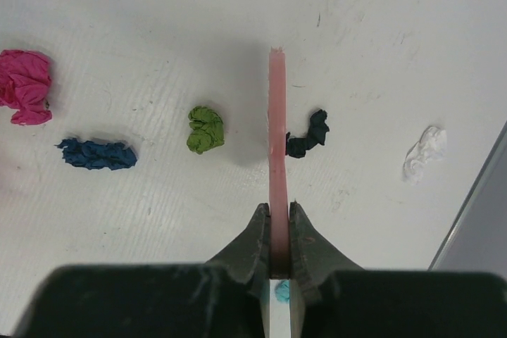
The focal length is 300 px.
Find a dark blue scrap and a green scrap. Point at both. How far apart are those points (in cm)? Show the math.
Dark blue scrap: at (89, 155), depth ≈ 27.1 cm
Green scrap: at (205, 137), depth ≈ 29.3 cm
Difference across the image ≈ 10.1 cm
Depth difference = 29.3 - 27.1 = 2.2 cm
Total distance = √(difference across the image² + depth difference²) = √(10.1² + 2.2²) = 10.3 cm
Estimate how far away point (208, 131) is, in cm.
29.3
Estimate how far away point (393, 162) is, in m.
0.37
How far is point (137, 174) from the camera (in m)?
0.30
